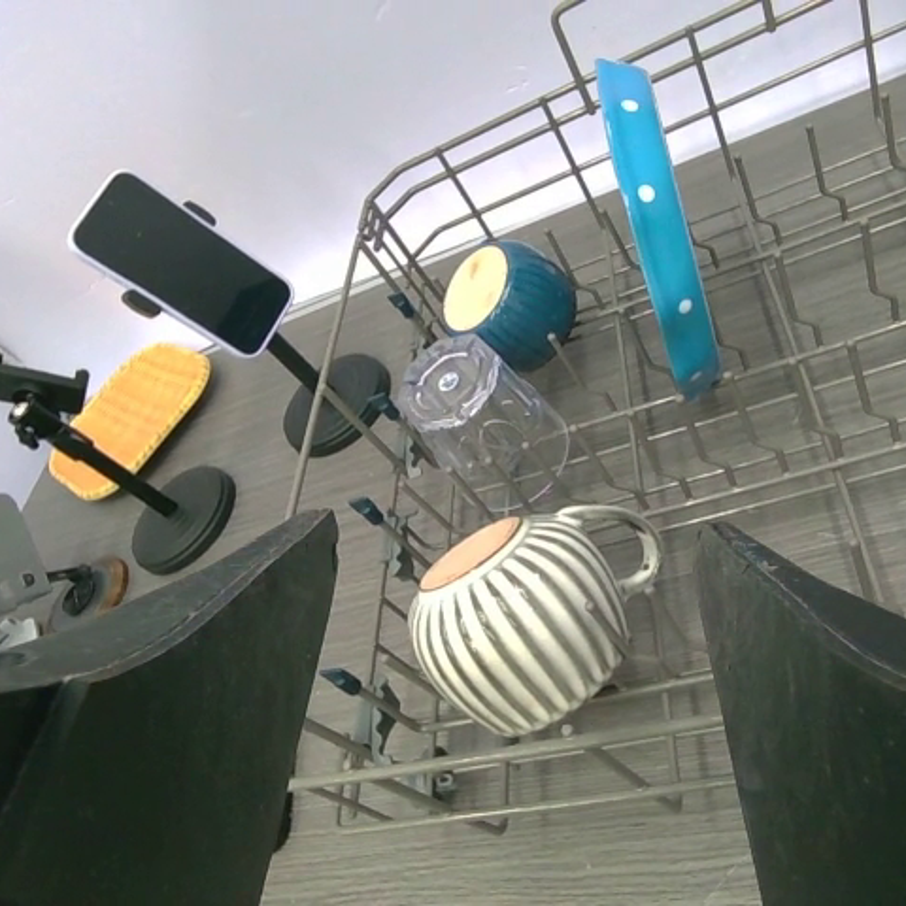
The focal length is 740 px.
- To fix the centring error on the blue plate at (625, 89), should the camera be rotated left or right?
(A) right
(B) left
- (A) right
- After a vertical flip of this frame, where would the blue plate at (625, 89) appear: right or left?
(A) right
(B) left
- (A) right
